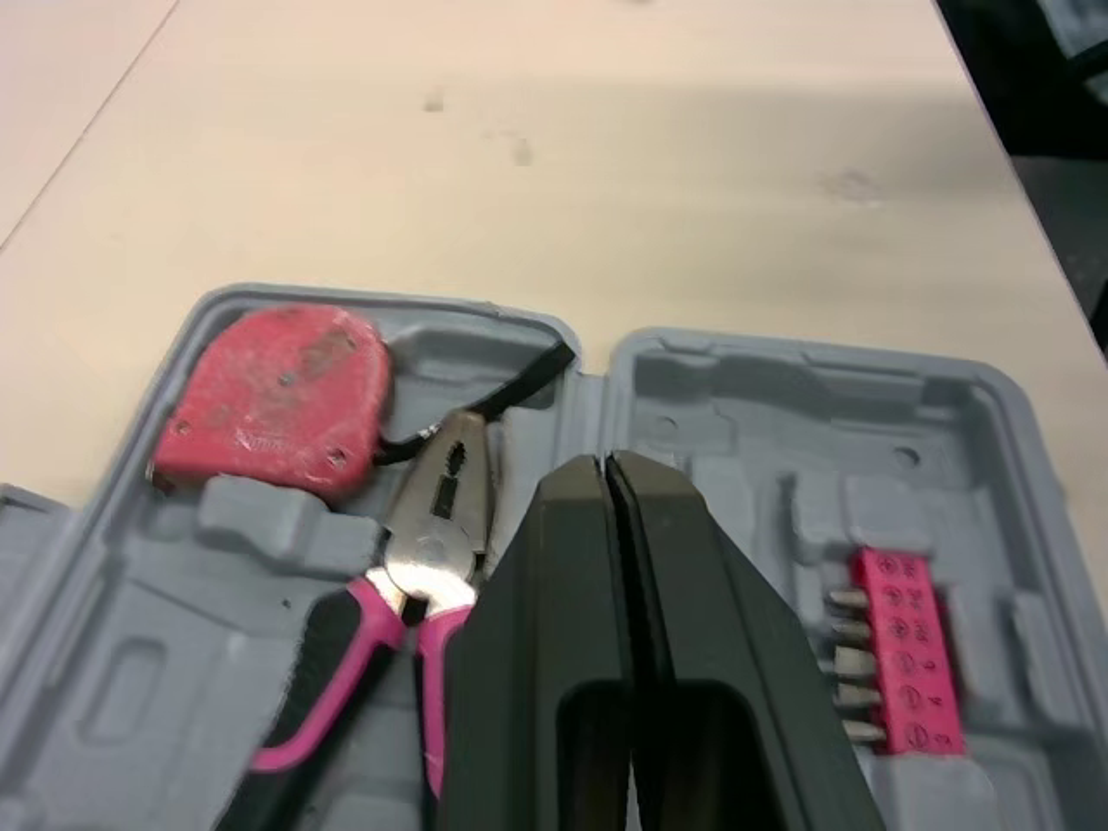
Q1. Before the grasp: does the rounded red tape measure fit within a 1 inch grip aperture? (Y/N)
A1. N.

